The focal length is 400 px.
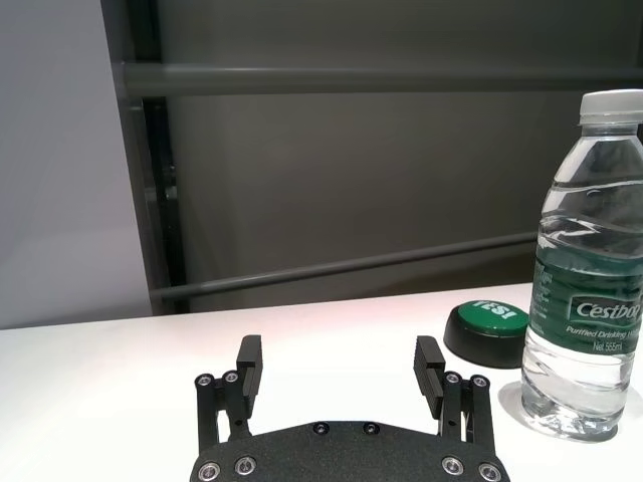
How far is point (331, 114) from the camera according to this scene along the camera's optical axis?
904mm

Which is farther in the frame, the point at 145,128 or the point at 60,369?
the point at 145,128

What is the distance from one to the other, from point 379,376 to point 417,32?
2.640 feet

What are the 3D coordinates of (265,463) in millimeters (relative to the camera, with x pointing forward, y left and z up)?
(95, 13, -55)

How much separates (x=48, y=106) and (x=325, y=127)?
0.566 metres

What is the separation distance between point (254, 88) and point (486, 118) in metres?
0.667

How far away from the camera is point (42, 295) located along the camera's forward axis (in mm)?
515

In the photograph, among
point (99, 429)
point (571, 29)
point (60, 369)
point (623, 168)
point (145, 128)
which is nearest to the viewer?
point (623, 168)

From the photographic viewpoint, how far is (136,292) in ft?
1.790

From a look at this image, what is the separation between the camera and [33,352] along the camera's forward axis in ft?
1.429

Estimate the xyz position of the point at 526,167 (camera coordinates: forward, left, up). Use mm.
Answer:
(1081, -577, 202)

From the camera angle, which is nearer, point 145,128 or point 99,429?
point 99,429

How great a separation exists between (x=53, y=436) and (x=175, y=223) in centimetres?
63.3

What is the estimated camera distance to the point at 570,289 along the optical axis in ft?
0.809

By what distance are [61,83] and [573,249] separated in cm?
54.7

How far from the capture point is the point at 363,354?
399 mm

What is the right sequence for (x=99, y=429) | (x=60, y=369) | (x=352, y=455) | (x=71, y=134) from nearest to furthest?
(x=352, y=455)
(x=99, y=429)
(x=60, y=369)
(x=71, y=134)

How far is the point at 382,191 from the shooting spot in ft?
3.245

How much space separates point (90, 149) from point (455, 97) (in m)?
0.829

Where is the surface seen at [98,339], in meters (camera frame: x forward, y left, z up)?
(0.459, 0.258, -0.117)

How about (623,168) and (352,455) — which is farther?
(623,168)

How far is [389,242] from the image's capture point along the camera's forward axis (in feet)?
3.396

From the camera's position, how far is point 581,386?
0.839 ft
